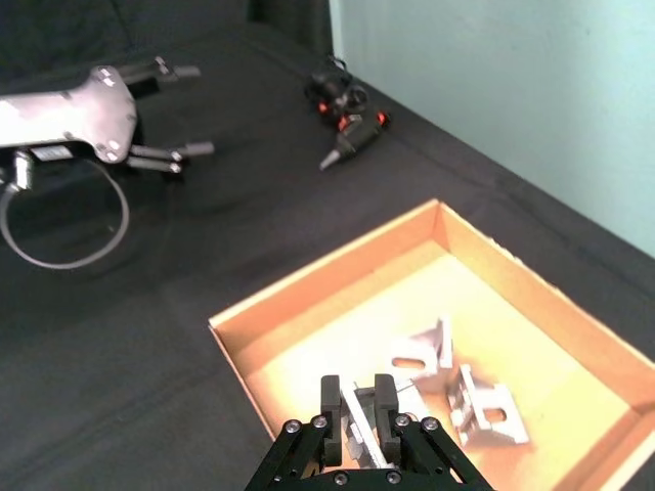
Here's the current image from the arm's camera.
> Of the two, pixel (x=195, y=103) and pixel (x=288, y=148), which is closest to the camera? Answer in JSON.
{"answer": "pixel (x=288, y=148)"}
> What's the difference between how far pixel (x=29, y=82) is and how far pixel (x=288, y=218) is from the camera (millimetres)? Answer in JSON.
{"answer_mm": 234}
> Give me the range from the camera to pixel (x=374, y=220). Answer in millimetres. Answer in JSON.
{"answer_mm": 370}
